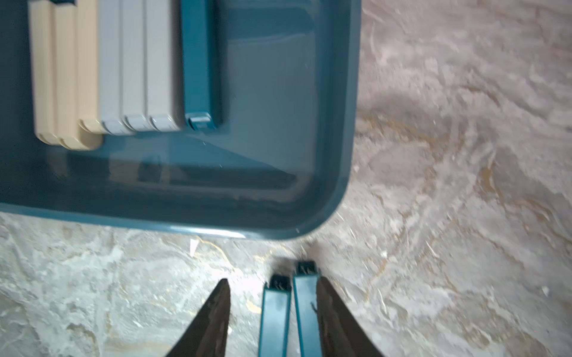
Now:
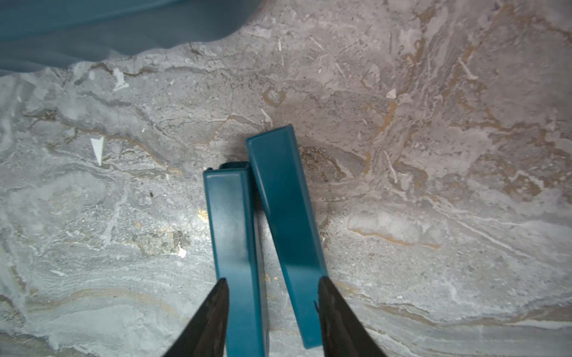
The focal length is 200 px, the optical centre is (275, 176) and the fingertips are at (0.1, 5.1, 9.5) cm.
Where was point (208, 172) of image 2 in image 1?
[267, 288]
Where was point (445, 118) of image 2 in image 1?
[419, 277]
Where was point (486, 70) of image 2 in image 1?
[444, 253]
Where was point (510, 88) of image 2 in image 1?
[461, 267]
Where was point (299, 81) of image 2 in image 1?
[327, 234]
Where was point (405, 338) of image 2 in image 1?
out of view
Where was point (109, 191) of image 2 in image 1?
[191, 274]
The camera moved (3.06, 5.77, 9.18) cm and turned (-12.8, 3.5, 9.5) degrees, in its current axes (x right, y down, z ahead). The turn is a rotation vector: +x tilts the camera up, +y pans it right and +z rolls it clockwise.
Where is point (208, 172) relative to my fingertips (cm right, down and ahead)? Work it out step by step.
Same point in image 1: (267, 288)
Lens distortion: small, but non-square pixels can throw off triangulation
Depth ≈ 11.3 cm
Right of the camera = (x − centre x) × depth / focal length = (208 − 275) × 11.3 / 200 = -3.8 cm
Down from the camera = (y − centre y) × depth / focal length = (172 − 176) × 11.3 / 200 = -0.2 cm
Offset = (right, down, depth) − fingertips = (-3.8, -0.2, 11.3) − (0.1, 5.1, 9.5) = (-3.9, -5.3, 1.8) cm
Between the fingers? no
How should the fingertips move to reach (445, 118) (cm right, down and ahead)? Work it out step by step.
Same point in image 1: (419, 277)
Lens distortion: small, but non-square pixels can throw off triangulation
Depth ≈ 12.8 cm
Right of the camera ≈ 10.9 cm
Down from the camera ≈ -3.5 cm
Offset = (right, down, depth) − fingertips = (10.9, -3.5, 12.8) − (0.1, 5.1, 9.5) = (10.8, -8.6, 3.3) cm
Between the fingers? no
